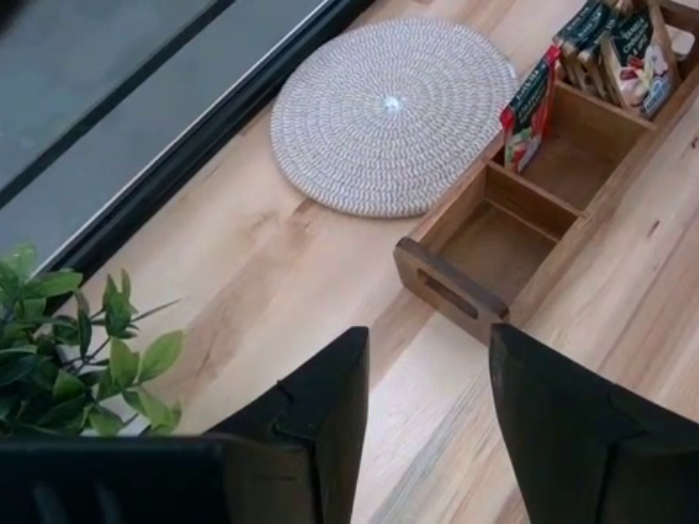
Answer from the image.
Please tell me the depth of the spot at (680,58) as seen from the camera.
Looks like 0.29 meters.
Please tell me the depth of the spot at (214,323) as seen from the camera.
Looks like 0.33 meters.
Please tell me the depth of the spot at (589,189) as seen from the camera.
Looks like 0.30 meters.
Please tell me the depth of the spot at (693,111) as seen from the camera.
Looks like 0.32 meters.
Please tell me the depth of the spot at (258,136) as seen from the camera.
Looks like 0.40 meters.
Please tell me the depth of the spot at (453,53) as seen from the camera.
Looks like 0.38 meters.
